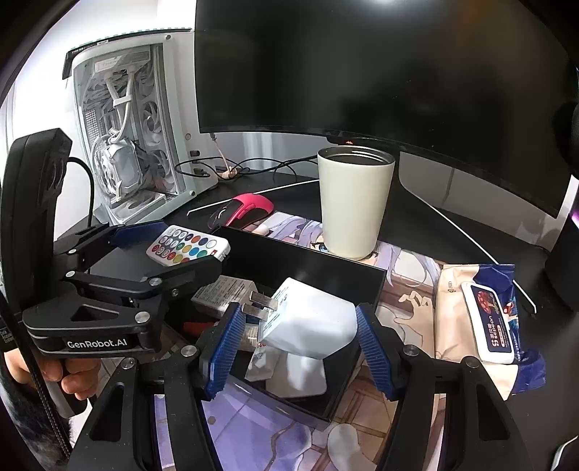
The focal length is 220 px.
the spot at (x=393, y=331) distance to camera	86 millimeters
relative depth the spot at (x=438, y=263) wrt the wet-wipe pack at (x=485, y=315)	115 millimeters
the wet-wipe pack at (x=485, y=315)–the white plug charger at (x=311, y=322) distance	182 millimeters
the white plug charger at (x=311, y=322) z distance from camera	98 millimeters
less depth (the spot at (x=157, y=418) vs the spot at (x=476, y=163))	the spot at (x=157, y=418)
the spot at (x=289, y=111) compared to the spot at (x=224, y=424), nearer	the spot at (x=224, y=424)
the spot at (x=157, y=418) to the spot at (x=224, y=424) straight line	68 millimeters
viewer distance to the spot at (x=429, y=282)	241 millimeters
